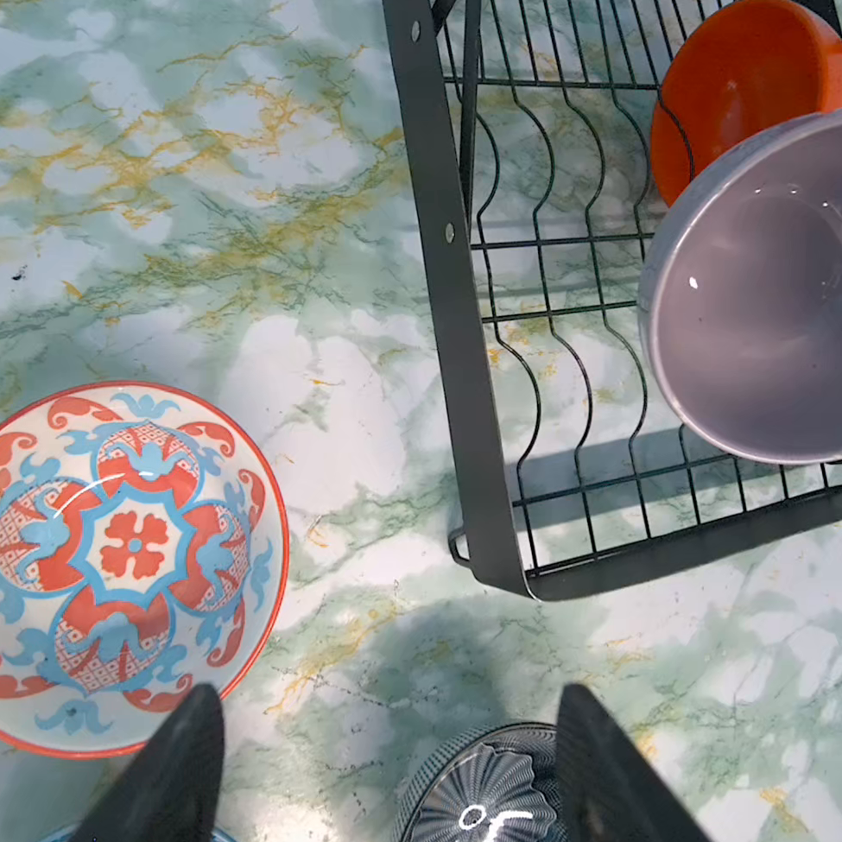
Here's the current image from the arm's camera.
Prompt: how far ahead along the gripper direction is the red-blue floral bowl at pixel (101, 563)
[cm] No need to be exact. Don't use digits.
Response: Thirteen centimetres

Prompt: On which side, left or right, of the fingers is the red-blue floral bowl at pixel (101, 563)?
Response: Left

